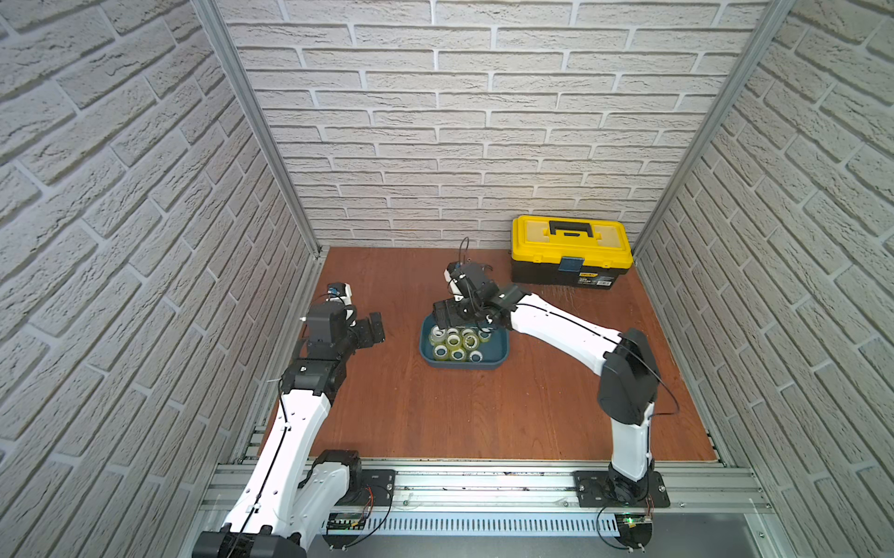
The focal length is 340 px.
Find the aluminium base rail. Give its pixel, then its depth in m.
(516, 491), 0.769 m
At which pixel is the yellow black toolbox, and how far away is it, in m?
(590, 253), 1.004 m
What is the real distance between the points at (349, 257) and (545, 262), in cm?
68.7
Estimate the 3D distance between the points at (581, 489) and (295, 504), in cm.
58.5
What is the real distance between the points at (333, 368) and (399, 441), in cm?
37.7
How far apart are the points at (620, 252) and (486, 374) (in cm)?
53.3
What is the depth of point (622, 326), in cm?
103.5
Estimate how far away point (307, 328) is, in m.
0.573
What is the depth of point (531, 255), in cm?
101.3
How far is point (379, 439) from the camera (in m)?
0.825
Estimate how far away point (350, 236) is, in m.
1.228
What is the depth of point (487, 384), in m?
0.918
